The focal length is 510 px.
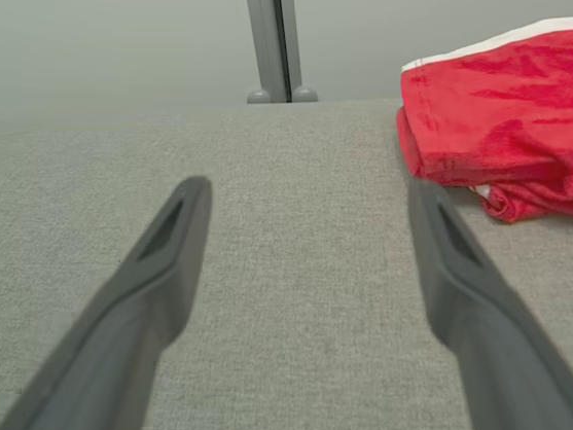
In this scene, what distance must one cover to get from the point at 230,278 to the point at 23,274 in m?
0.126

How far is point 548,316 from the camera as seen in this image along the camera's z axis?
24.2 cm

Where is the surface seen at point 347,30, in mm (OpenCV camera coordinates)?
(84, -259, 681)

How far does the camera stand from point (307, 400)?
0.225 metres

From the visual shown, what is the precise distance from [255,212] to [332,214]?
0.049 metres

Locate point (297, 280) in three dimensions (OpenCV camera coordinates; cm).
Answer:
(0.6, 3.4, 27.5)

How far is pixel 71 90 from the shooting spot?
80.5cm

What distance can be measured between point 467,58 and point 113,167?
28.2 cm

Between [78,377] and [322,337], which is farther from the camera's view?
[322,337]

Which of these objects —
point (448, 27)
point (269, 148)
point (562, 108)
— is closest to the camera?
point (562, 108)

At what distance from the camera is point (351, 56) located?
70.4cm

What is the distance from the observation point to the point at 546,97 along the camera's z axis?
325 millimetres

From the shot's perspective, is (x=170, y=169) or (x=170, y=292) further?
(x=170, y=169)

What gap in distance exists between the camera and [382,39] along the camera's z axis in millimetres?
681

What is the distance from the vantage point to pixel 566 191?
268 millimetres

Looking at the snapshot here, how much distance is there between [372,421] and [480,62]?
0.870ft

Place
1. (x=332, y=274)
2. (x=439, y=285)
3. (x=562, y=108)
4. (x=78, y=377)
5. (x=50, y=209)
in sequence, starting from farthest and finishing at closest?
1. (x=50, y=209)
2. (x=562, y=108)
3. (x=332, y=274)
4. (x=439, y=285)
5. (x=78, y=377)

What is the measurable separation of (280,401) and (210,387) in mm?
33

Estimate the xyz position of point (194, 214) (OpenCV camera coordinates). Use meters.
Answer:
(-0.017, 0.000, 0.095)

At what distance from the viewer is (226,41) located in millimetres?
713

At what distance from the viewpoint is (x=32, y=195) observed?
370 millimetres

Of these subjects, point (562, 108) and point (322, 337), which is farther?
point (562, 108)

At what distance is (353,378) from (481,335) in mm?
164
